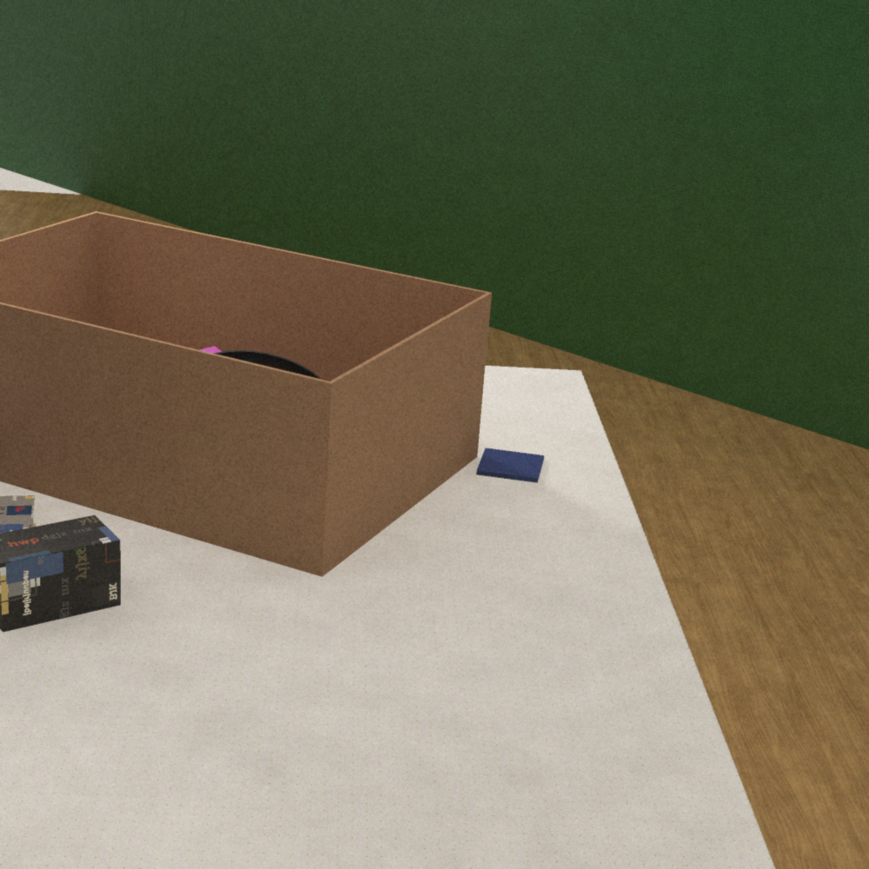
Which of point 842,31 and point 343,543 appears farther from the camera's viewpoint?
point 842,31

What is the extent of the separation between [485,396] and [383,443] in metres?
0.501

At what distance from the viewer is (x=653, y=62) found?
4.495m

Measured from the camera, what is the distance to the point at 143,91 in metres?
6.007

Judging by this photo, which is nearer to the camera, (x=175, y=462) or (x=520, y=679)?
(x=520, y=679)

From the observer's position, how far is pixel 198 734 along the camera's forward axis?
53.42 inches

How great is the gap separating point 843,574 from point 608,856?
2.492 m

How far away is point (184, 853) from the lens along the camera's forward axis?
1.204 meters

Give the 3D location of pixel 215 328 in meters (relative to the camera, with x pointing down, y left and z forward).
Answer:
(-0.144, 0.298, 2.102)

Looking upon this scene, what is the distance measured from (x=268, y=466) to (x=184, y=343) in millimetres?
549

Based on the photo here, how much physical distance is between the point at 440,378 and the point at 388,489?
156mm

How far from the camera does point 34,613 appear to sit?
1508 mm

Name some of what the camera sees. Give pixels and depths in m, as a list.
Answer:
- tile [510,465]: 1.953 m

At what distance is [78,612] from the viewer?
1.536 metres

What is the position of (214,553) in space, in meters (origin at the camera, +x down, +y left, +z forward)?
(0.130, 0.240, 1.682)

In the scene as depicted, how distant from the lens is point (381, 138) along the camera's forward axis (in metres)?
5.258

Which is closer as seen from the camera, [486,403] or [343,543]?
[343,543]

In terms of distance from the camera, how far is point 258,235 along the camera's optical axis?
5.779m
